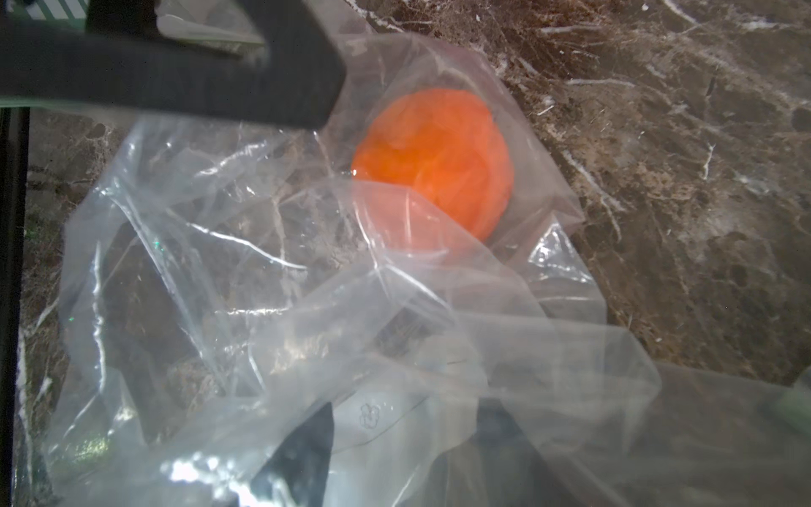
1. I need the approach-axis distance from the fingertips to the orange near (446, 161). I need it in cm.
Along the gripper's pointing direction, the orange near (446, 161) lies ahead of the fingertips by 5.2 cm.
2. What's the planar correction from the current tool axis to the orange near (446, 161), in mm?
Aligning the claw with the orange near (446, 161) in the gripper's frame takes 15 mm right and 68 mm up.
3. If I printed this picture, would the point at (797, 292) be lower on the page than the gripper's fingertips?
No.
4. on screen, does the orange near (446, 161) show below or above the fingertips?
In the picture, the orange near (446, 161) is above the fingertips.
